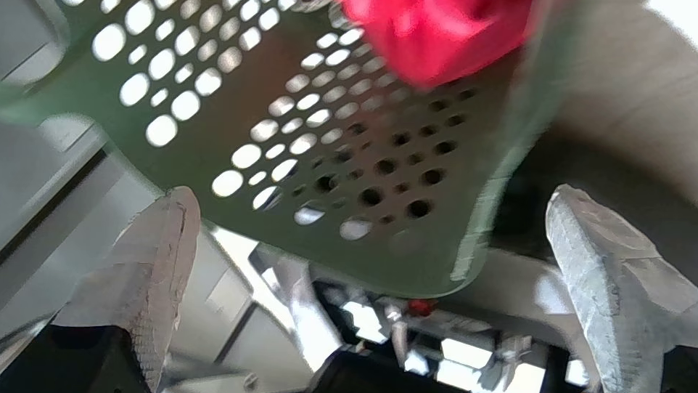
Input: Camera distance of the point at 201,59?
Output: about 38.7 centimetres
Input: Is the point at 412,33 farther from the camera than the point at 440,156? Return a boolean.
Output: false
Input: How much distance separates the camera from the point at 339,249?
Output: about 33.8 centimetres
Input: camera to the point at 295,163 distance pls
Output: about 39.7 centimetres
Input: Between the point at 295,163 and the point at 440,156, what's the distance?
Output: about 12.0 centimetres
